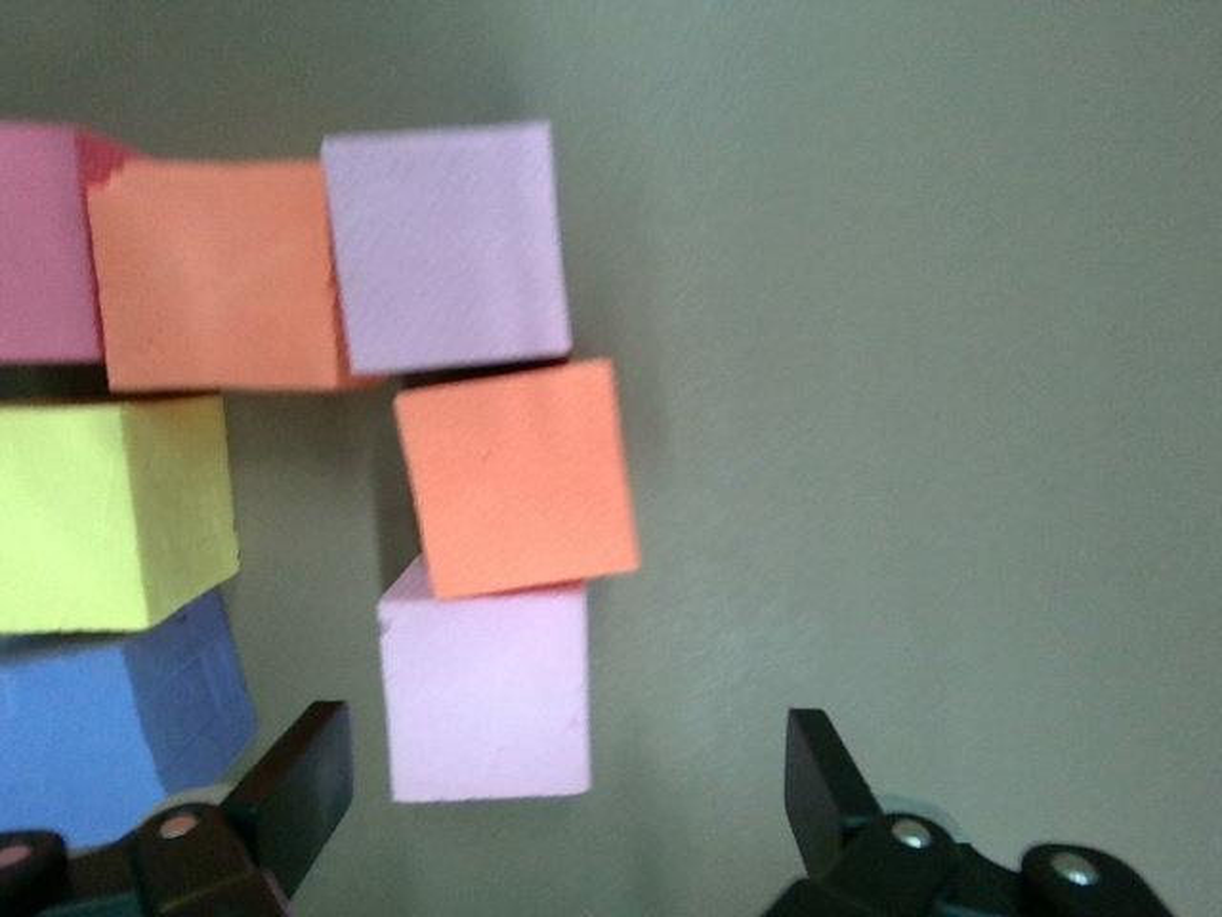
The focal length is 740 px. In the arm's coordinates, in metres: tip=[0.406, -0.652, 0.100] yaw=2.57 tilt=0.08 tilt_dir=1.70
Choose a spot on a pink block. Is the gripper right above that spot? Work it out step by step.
Pink block: at (482, 673)
Where the gripper would land: (572, 668)
Gap right in the picture ≈ -0.026 m
Gap up in the picture ≈ -0.001 m
Picture right, in the arm's axes = (cos(yaw), sin(yaw)) = (cos(2.57), sin(2.57)) = (-0.841, 0.541)
Picture up, in the arm's axes = (-sin(yaw), cos(yaw)) = (-0.541, -0.841)
Move = gap right * picture right + gap up * picture up = -0.026 * (-0.841, 0.541) + (-0.001) * (-0.541, -0.841) = (0.022, -0.013) m
New position = tip + move = (0.406, -0.652) + (0.022, -0.013) = (0.428, -0.665) m
Distance to move = sqrt(0.022^2 + (-0.013)^2) = 0.026 m
Lined up (within 0.02 m)? 0.026 >= 0.02, so no
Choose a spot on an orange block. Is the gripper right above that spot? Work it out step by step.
Orange block: at (516, 457)
Where the gripper would land: (572, 668)
Gap right in the picture ≈ -0.014 m
Gap up in the picture ≈ 0.059 m
Picture right, in the arm's axes = (cos(yaw), sin(yaw)) = (cos(2.57), sin(2.57)) = (-0.841, 0.541)
Picture up, in the arm's axes = (-sin(yaw), cos(yaw)) = (-0.541, -0.841)
Move = gap right * picture right + gap up * picture up = -0.014 * (-0.841, 0.541) + 0.059 * (-0.541, -0.841) = (-0.020, -0.057) m
New position = tip + move = (0.406, -0.652) + (-0.020, -0.057) = (0.386, -0.709) m
Distance to move = sqrt((-0.020)^2 + (-0.057)^2) = 0.060 m
Lined up (within 0.02 m)? 0.060 >= 0.02, so no
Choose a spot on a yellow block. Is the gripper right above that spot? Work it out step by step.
Yellow block: at (117, 497)
Where the gripper would land: (572, 668)
Gap right in the picture ≈ -0.122 m
Gap up in the picture ≈ 0.050 m
Picture right, in the arm's axes = (cos(yaw), sin(yaw)) = (cos(2.57), sin(2.57)) = (-0.841, 0.541)
Picture up, in the arm's axes = (-sin(yaw), cos(yaw)) = (-0.541, -0.841)
Move = gap right * picture right + gap up * picture up = -0.122 * (-0.841, 0.541) + 0.050 * (-0.541, -0.841) = (0.076, -0.108) m
New position = tip + move = (0.406, -0.652) + (0.076, -0.108) = (0.482, -0.760) m
Distance to move = sqrt(0.076^2 + (-0.108)^2) = 0.132 m
Lined up (within 0.02 m)? 0.132 >= 0.02, so no
